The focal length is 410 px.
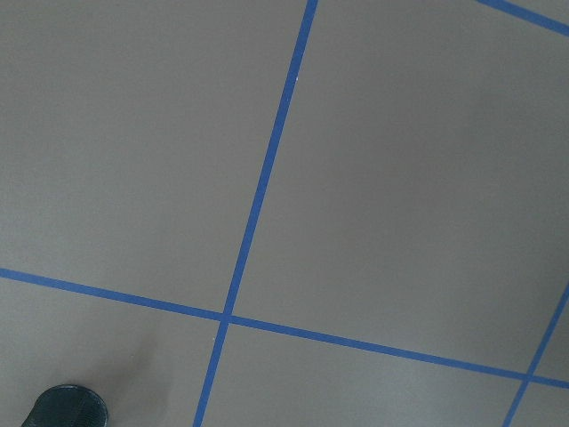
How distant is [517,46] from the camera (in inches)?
16.87

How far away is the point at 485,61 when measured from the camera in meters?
0.428

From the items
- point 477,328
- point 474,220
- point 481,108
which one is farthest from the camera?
point 477,328

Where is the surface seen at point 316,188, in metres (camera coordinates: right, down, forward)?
(0.034, -0.029, 0.442)

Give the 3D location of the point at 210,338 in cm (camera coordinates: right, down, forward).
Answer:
(-8.5, 14.1, 47.2)

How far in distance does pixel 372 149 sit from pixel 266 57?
0.474 ft

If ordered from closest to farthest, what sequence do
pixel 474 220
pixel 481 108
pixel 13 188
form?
pixel 13 188, pixel 481 108, pixel 474 220

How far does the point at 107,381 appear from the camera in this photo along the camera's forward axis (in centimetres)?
47.2

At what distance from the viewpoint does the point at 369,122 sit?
0.431 metres

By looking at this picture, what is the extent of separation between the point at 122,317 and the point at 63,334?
6.6 centimetres

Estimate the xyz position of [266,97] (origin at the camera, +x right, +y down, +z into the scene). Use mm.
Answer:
(-18, -118, 413)

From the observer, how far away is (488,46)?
16.73 inches

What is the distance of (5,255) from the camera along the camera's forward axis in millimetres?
424

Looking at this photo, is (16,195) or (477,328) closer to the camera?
(16,195)

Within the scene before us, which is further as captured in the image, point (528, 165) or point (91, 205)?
point (528, 165)

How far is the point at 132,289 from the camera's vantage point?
0.448m

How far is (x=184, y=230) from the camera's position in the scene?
0.438 meters

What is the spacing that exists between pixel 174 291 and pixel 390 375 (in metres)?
0.283

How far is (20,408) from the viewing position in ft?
1.537

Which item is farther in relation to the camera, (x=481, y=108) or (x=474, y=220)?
(x=474, y=220)

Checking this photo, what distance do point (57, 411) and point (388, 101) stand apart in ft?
1.540

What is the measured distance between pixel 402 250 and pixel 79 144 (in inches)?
14.13

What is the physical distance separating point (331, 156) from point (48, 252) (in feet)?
1.021
